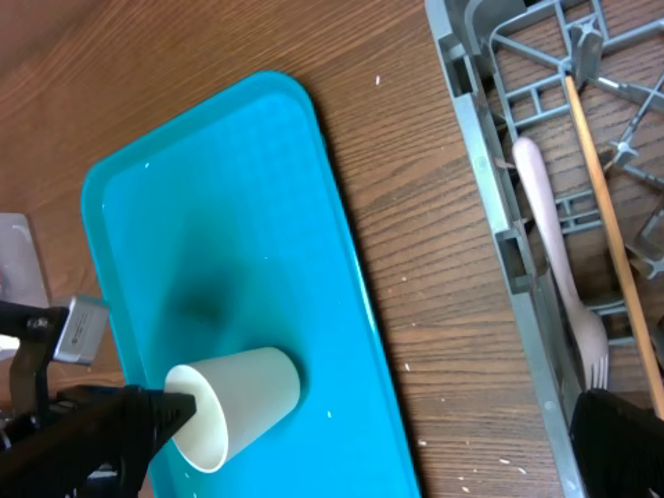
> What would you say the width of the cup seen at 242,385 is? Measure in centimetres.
8.3 cm
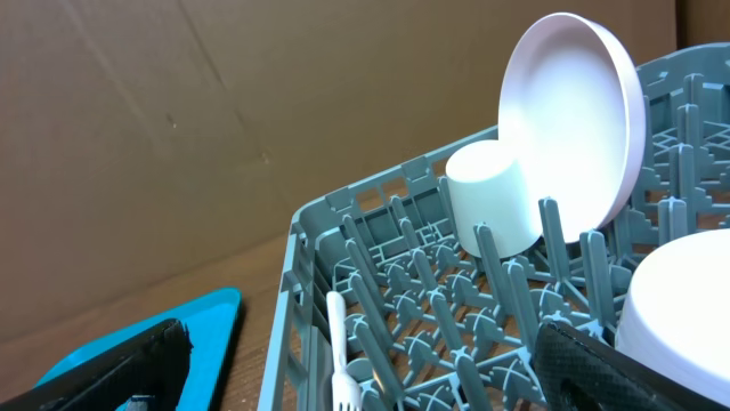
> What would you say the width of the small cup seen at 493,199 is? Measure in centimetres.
6.5 cm
